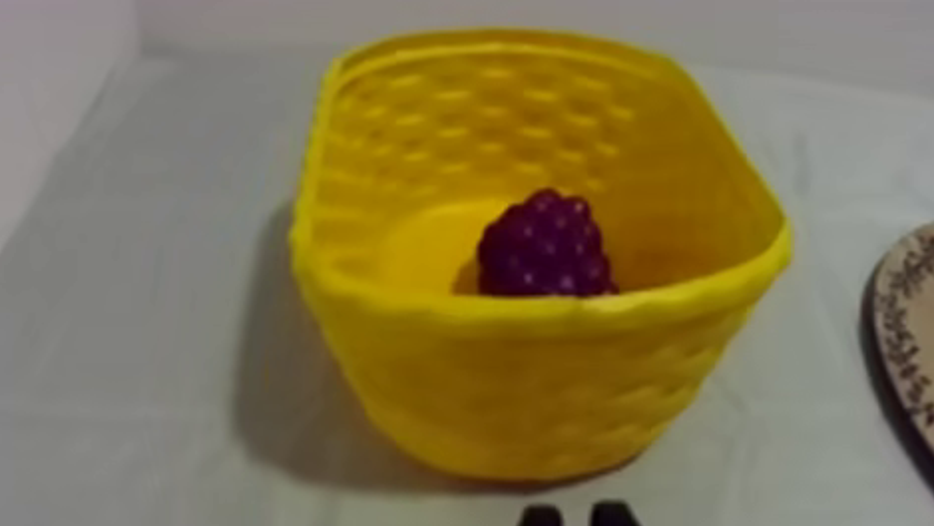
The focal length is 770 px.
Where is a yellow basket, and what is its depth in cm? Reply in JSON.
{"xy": [520, 387], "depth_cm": 26.8}
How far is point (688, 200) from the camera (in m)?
0.38
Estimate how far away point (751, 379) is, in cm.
39.0
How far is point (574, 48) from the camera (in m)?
0.41
